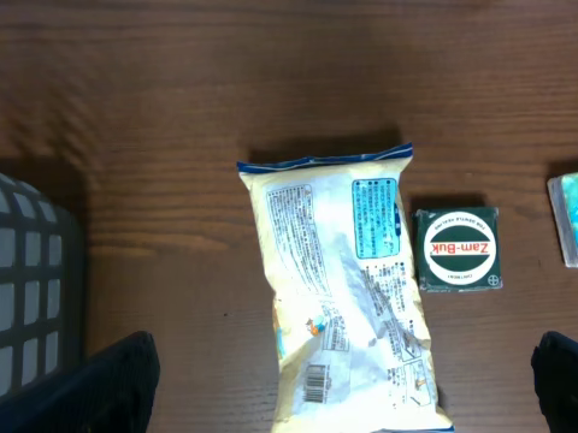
aligned with the green Zam-Buk box located at <458, 242> within 5 centimetres? Answer in JSON. Answer: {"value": false}
The grey basket located at <19, 256> is to the right of the end effector, true? Answer in JSON. Answer: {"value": false}
What is the remaining forward travel for the fingers to reach the grey basket located at <19, 256> in cm? Answer in JSON. Answer: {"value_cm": 12.9}
How far ahead of the fingertips, in the direction they point, is the green Zam-Buk box located at <458, 242> in cm? Answer in JSON. Answer: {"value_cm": 18.9}
